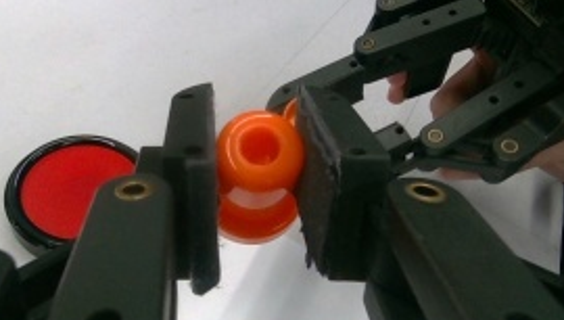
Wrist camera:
Please report the distance between the lens and the point at <59, 13>. (in millimetres) Reply in plain English. The camera is 299 mm from the point at <59, 13>.
Give the 3D distance separating the point at <251, 300> and the point at <59, 13>. (in millimetres) Reply in plain English. Just about 237 mm.
Which one is farther, camera-wise: the point at <485, 116> or the point at <479, 40>? Reply in plain English. the point at <479, 40>
